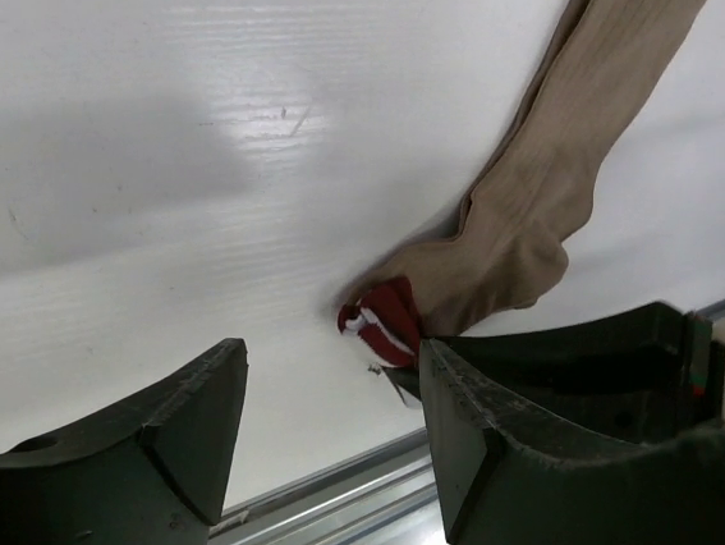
Out of the point at (209, 205) and the taupe sock located at (540, 196), which is closer in?
Answer:
the point at (209, 205)
Checking: how far is the point at (203, 390) from the taupe sock located at (540, 196)? Report lengths in mm.
Answer:
211mm
depth check: the point at (203, 390) vs the point at (563, 301), which is farther
Answer:
the point at (563, 301)
What's the z-distance of the point at (178, 467) from the camera? Report lengths in mm.
Answer:
90mm
Tell me the distance from the viewpoint to the point at (449, 104). Report lengths in mm.
Answer:
210mm
Tell me the distance from the viewpoint to the point at (188, 471). Report lengths in mm.
Answer:
96mm
what is distance of the point at (197, 502) to the camera
Report lengths in mm.
Answer:
100mm
